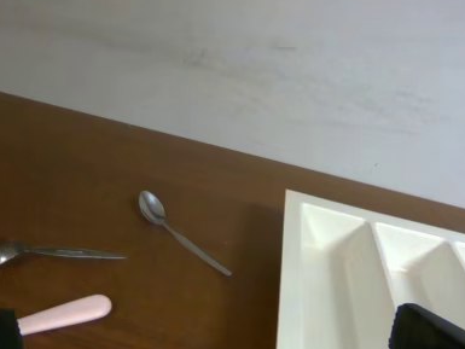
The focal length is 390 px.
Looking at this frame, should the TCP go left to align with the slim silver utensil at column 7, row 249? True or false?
True.
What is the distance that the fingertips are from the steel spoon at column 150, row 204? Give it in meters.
0.35
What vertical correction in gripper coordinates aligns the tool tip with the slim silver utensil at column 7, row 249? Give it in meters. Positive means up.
-0.13
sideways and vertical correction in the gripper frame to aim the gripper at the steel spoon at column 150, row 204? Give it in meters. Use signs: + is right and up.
-0.07, -0.14
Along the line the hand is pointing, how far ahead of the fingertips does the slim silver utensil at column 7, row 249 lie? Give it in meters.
0.21
